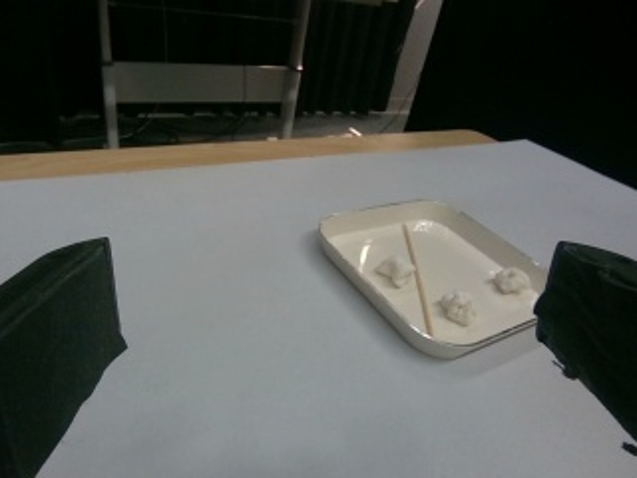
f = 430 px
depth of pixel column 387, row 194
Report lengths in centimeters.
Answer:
Roughly 44.6 cm
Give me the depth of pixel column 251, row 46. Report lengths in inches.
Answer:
Roughly 70.3 in
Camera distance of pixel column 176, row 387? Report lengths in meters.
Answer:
Roughly 0.217 m
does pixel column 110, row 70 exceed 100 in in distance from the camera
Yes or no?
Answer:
No
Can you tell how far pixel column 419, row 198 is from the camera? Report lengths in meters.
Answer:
Roughly 0.452 m
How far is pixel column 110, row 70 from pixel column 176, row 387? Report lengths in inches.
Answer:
Roughly 61.2 in
